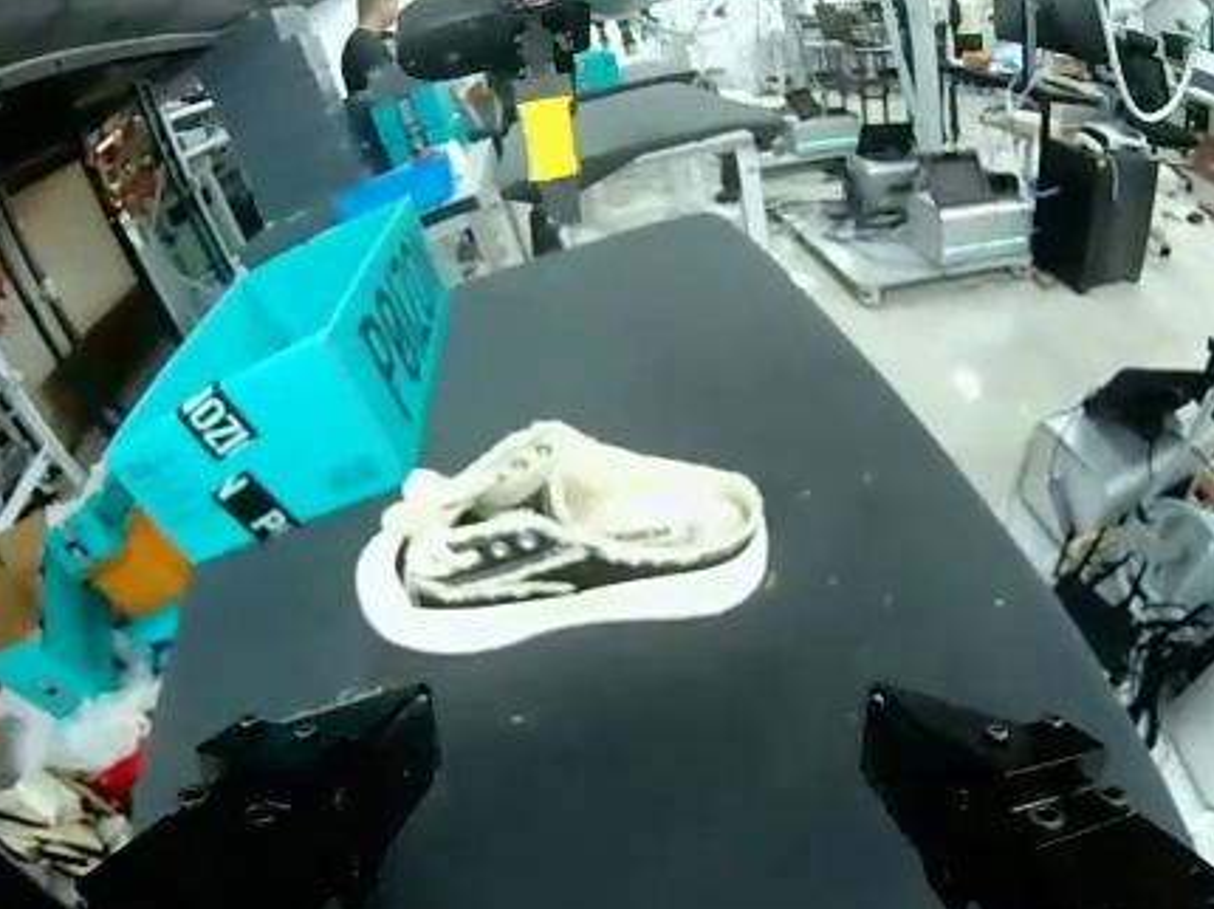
1. The arm must reach the sneaker, starting from the teal shoebox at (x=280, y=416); which direction across the image is that, left or right?
right
2. When the sneaker is pulled away from the teal shoebox, which side of the sneaker goes last, left or right?
left
